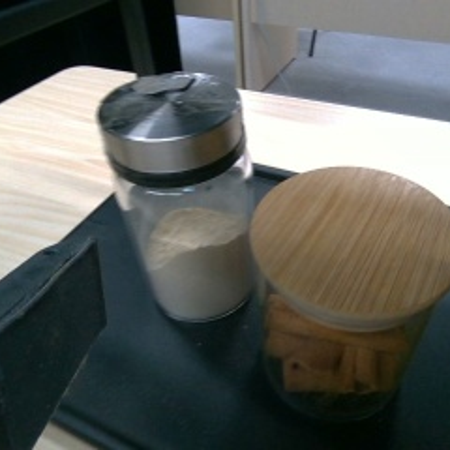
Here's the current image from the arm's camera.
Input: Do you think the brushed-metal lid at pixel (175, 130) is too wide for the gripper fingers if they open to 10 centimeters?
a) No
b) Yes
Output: a)
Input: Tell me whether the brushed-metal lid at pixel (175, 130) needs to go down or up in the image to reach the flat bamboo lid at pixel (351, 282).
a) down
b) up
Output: a)
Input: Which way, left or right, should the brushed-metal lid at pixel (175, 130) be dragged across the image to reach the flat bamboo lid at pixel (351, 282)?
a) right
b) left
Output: a)
